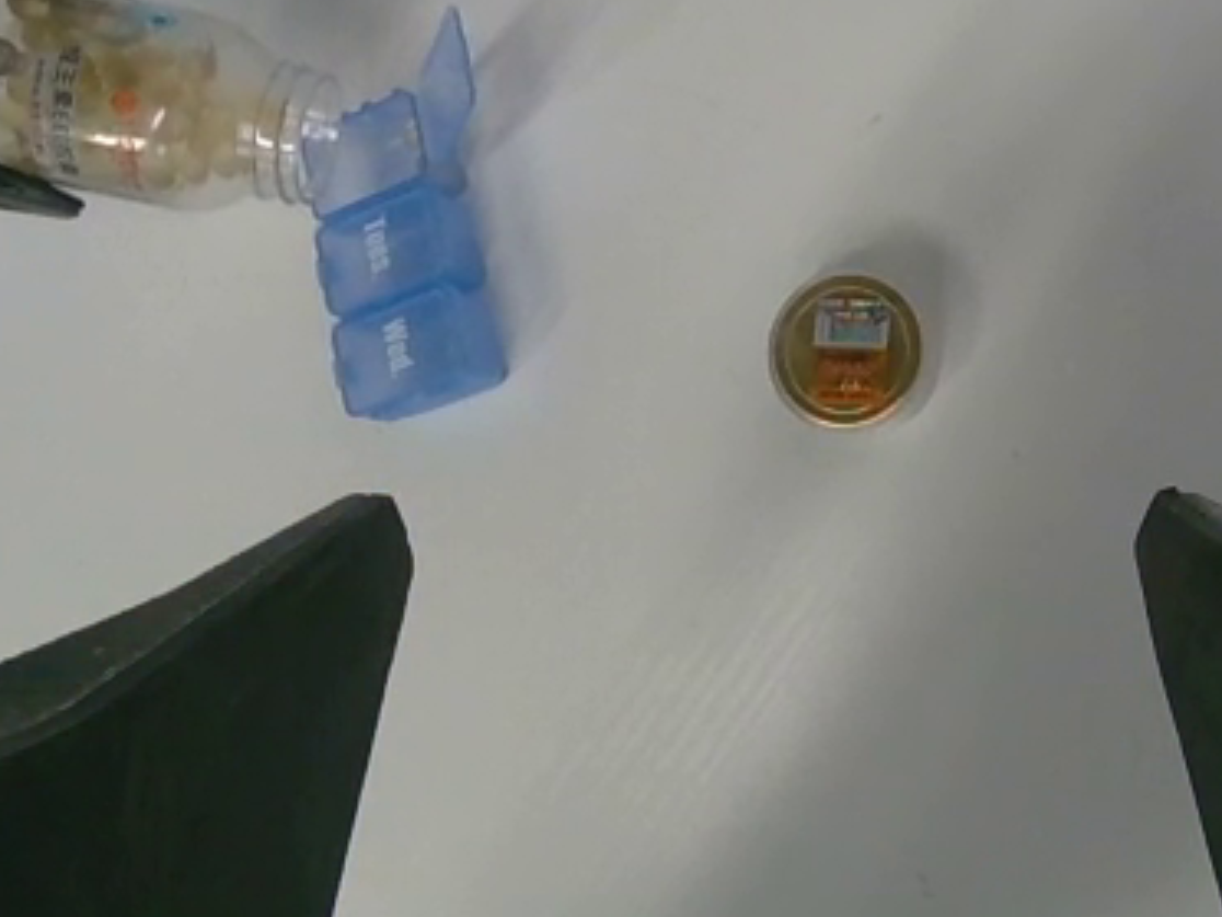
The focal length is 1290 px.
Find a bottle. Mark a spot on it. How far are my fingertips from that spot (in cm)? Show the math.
Where the fingertips would meet: pixel (770, 522), depth ≈ 14.9 cm
Bottle: pixel (96, 90), depth ≈ 30.4 cm
Ahead = object depth − fingertip depth = 30.4 − 14.9 = 15.5 cm
Right of the fingertips ≈ -16.2 cm
Down from the fingertips ≈ -8.5 cm
Total distance = √(ahead² + right² + down²) = √(15.5² + (-16.2)² + (-8.5)²) = 24.0 cm
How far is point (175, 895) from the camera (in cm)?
9.4
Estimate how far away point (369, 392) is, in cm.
33.6
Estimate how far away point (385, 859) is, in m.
0.34
